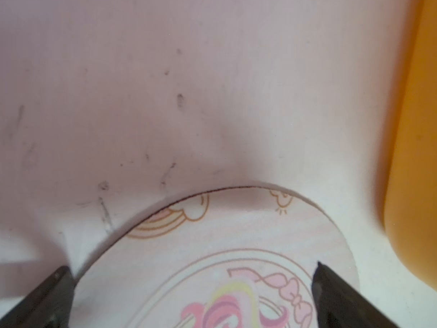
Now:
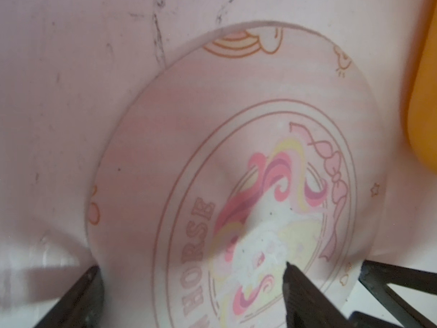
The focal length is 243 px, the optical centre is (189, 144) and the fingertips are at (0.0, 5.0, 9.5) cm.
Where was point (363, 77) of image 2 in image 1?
[312, 203]
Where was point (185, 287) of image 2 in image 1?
out of view
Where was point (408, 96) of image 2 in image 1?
[383, 192]
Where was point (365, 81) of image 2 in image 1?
[314, 206]
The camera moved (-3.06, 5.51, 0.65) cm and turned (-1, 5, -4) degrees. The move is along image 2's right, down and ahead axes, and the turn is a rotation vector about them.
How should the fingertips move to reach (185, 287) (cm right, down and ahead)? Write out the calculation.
In image 1: out of view, so can't triangulate
Depth ≈ 10.7 cm
Right of the camera ≈ -0.2 cm
Down from the camera ≈ 5.9 cm
Offset = (right, down, depth) − fingertips = (-0.2, 5.9, 10.7) − (0.0, 5.0, 9.5) = (-0.2, 0.9, 1.2) cm
Between the fingers? maybe
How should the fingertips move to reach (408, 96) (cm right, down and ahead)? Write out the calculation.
In image 1: (383, 192)
Lens distortion: small
With the camera's turn undone = (383, 192) rotated by (1, -5, 4) degrees = (347, 197)
Parallax in y = 197 − 96 = 101 px
Pixels from centre = 197 − 144 = 53 px
Depth = (focal length × move down − pixels from centre × move ahead) / parallax = (243 × 5.51 − 53 × 0.65) / 101 = (1338.93 − 34.45) / 101 = 1304.48 / 101 = 12.9 cm
Right of the camera ≈ 11.7 cm
Down from the camera ≈ -2.4 cm
Offset = (right, down, depth) − fingertips = (11.7, -2.4, 12.9) − (0.0, 5.0, 9.5) = (11.7, -7.4, 3.4) cm
Between the fingers? no
